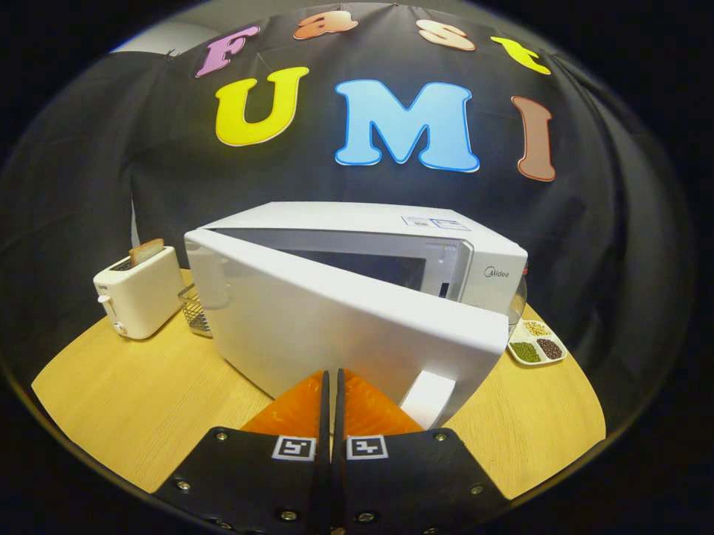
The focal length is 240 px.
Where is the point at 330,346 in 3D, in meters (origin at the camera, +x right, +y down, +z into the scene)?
(-0.016, 0.057, 0.145)

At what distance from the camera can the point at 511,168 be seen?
0.475 metres

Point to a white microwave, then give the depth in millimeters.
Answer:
(375, 245), 246 millimeters

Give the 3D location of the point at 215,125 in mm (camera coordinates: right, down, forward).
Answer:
(-416, -510, 524)

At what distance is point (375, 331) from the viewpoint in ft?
0.398

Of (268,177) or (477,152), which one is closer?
(477,152)

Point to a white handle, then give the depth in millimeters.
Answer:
[429,397], 101 millimeters

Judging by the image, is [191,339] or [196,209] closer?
[191,339]

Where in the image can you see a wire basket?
(194, 308)

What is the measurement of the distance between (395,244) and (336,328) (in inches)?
5.42

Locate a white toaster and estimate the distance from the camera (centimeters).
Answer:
(137, 293), 32.6 centimeters

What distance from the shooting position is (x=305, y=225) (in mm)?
258

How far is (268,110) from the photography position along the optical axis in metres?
0.505

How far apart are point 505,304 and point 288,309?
0.234 metres

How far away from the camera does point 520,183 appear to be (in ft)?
1.593

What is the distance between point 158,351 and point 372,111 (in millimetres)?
769

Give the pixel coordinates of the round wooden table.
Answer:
(137, 401)

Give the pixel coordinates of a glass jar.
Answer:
[518,301]

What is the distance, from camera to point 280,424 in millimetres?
77

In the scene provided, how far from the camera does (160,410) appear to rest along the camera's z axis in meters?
0.201

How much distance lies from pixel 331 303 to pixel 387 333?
1.38 inches

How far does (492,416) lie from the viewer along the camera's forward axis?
239 mm

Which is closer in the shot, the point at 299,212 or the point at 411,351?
the point at 411,351
